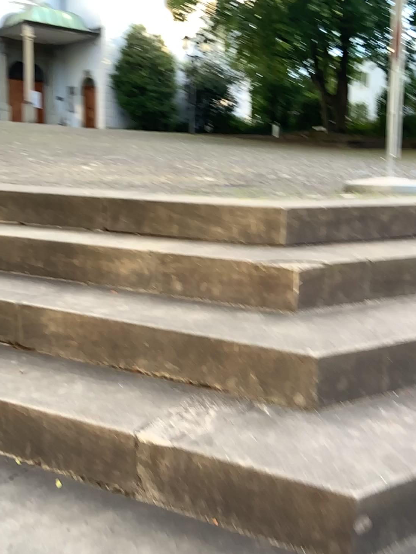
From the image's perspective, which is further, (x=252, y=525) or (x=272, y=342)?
(x=272, y=342)

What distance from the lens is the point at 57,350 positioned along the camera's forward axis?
6.12 feet

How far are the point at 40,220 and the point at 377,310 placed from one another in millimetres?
1483

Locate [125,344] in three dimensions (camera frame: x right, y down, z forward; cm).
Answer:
(-24, 19, 176)

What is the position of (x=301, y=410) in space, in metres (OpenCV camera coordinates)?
(0.23, 0.33, 1.51)

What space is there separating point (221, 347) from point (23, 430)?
0.54 metres

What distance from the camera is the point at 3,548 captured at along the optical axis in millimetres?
1200

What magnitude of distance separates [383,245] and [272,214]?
45 cm

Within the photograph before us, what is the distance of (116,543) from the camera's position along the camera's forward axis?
1.21 meters

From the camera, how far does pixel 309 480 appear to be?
123 cm

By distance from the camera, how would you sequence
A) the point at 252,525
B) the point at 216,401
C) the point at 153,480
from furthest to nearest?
the point at 216,401
the point at 153,480
the point at 252,525

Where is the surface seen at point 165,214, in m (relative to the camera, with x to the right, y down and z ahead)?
(-0.17, -0.25, 2.43)

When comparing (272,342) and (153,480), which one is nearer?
(153,480)

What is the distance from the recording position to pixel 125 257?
218cm

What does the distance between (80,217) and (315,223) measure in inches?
38.5

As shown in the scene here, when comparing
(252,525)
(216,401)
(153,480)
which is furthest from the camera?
(216,401)

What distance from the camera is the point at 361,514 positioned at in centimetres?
116

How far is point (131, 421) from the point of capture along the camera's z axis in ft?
4.70

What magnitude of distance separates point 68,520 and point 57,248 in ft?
4.05

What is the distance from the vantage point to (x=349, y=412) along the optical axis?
1420 millimetres

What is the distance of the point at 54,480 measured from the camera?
146 cm

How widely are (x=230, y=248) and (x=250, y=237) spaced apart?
0.52 feet

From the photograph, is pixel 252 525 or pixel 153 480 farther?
pixel 153 480
